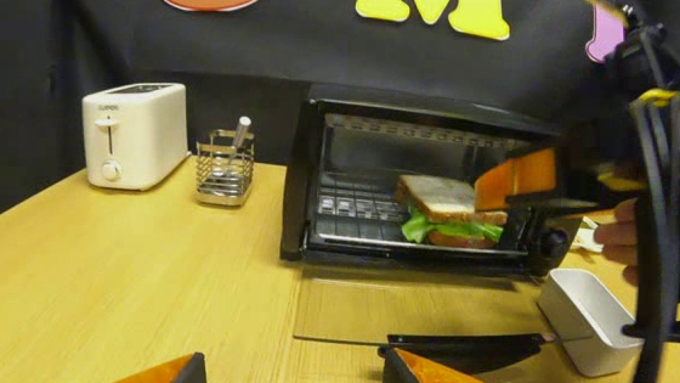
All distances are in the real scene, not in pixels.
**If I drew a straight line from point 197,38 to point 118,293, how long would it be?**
Around 623 millimetres.

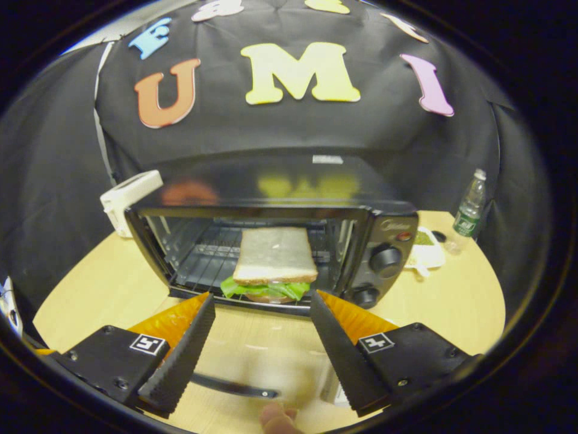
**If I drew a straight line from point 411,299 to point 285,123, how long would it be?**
Around 613 millimetres.

